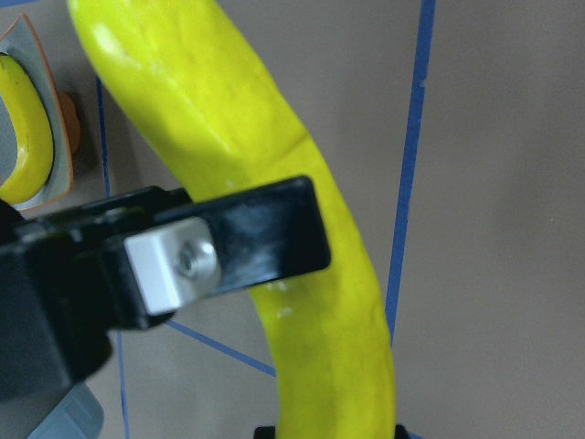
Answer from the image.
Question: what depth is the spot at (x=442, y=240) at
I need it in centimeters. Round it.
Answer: 32 cm

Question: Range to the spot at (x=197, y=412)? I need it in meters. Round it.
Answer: 0.54 m

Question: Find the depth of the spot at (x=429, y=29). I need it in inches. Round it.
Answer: 11 in

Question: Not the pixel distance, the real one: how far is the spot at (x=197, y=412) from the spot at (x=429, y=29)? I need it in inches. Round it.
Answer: 20 in

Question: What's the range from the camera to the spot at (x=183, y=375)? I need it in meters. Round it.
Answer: 0.54 m

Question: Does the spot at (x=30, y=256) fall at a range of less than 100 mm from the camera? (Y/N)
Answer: Y

